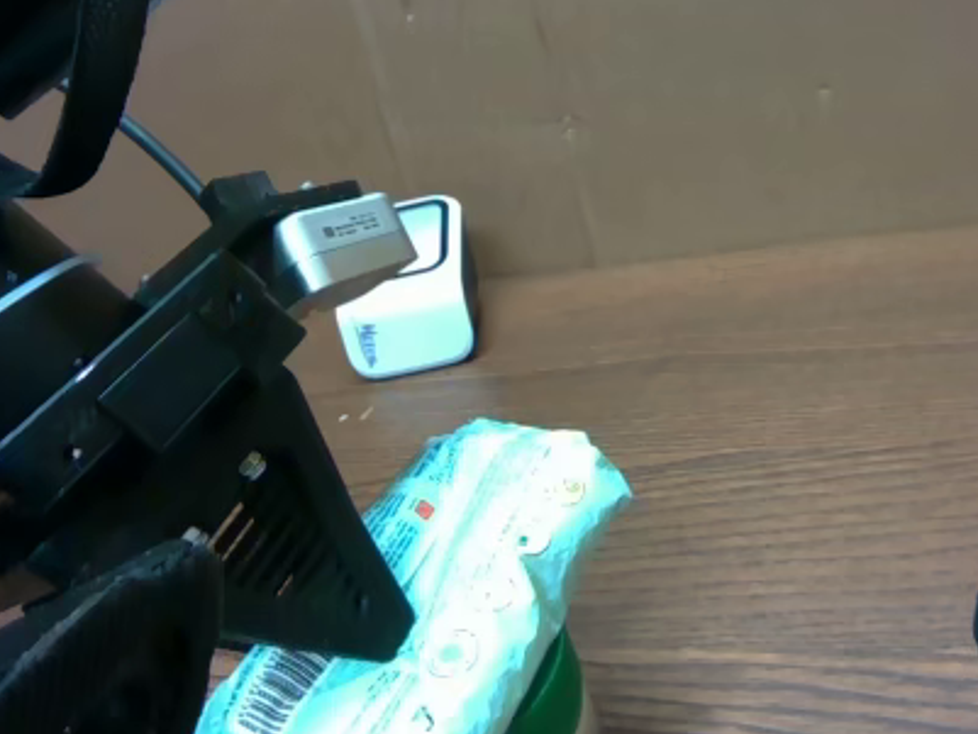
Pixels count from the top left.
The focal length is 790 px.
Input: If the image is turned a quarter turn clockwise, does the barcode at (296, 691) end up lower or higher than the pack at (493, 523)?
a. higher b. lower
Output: a. higher
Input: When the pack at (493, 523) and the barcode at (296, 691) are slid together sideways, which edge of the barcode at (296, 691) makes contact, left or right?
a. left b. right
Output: b. right
